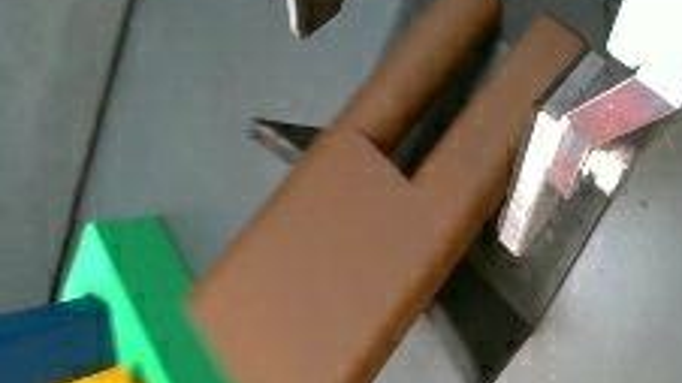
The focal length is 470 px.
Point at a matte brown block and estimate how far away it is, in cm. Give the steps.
Location: (312, 300)
Endpoints: (305, 158), (452, 264)
Size in the image = √((452 − 305)² + (264 − 158)²) = 181 px
Real size ≈ 6.0 cm
Depth = focal length × real size / size in the image = 470 × 6.0 / 181 = 15.6 cm
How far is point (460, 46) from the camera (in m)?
0.190
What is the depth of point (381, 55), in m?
0.245
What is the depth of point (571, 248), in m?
0.196
